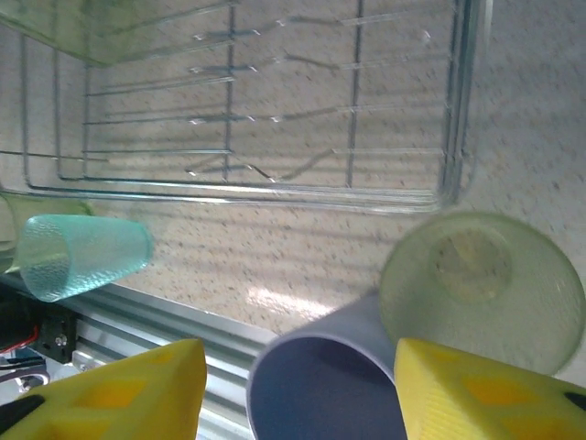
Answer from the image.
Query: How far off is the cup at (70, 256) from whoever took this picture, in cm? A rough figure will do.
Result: Close to 29 cm.
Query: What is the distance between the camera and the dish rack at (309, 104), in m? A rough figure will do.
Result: 0.30 m, roughly.
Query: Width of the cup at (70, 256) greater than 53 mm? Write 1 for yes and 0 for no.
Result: 1
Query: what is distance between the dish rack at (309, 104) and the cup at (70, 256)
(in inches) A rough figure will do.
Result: ~9 in
